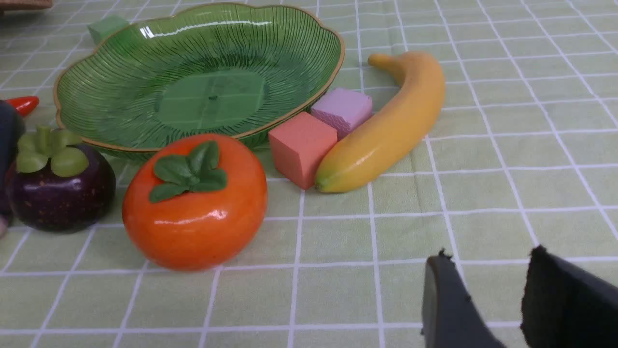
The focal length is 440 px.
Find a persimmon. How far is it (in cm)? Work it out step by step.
Position in the image: (195, 202)
Opposite edges: (142, 251), (254, 154)
Size in the image = √((254 - 142)² + (251 - 154)²) = 148 px
Actual size ≈ 8.3 cm
Depth = focal length × actual size / size in the image = 440 × 8.3 / 148 = 24.7 cm
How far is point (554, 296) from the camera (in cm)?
9.4
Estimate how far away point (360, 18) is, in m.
0.51
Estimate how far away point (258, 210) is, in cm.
25.1
